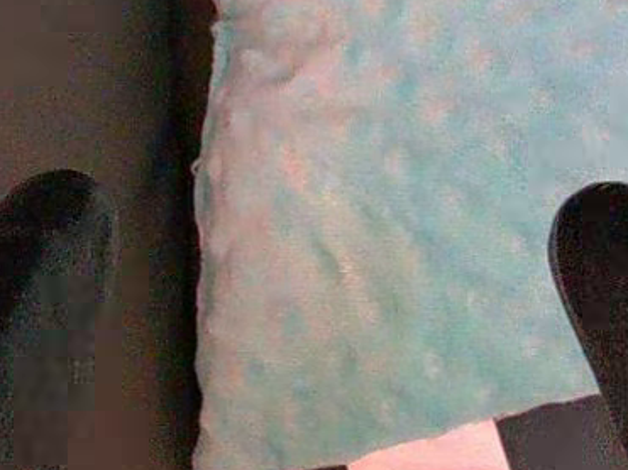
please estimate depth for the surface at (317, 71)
23.4 cm
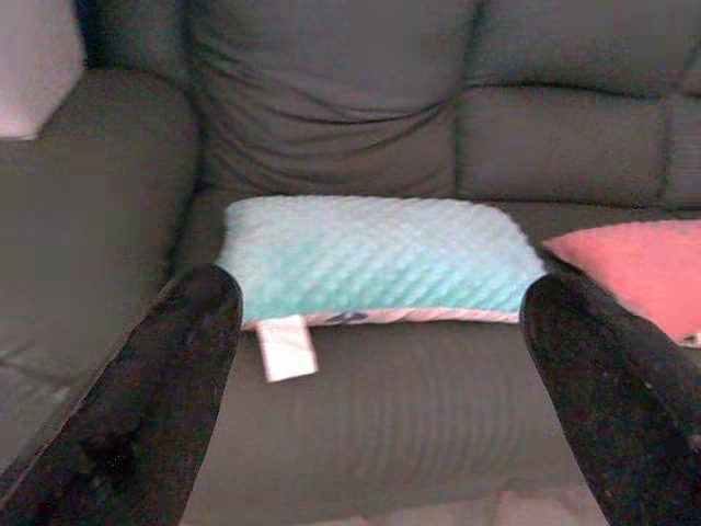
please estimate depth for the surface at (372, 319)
52.7 cm
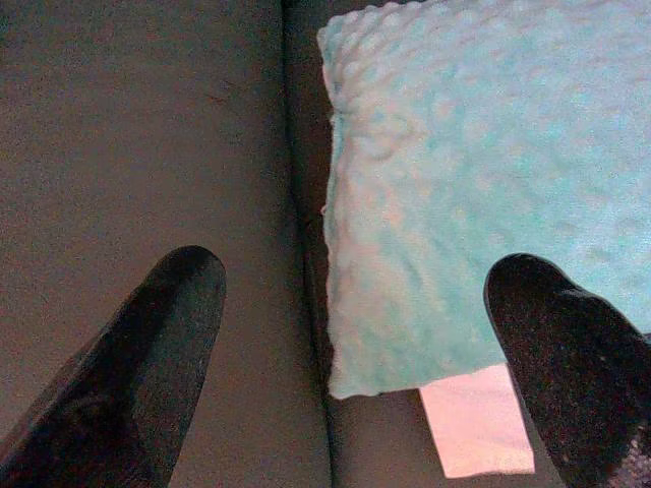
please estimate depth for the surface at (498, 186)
20.5 cm
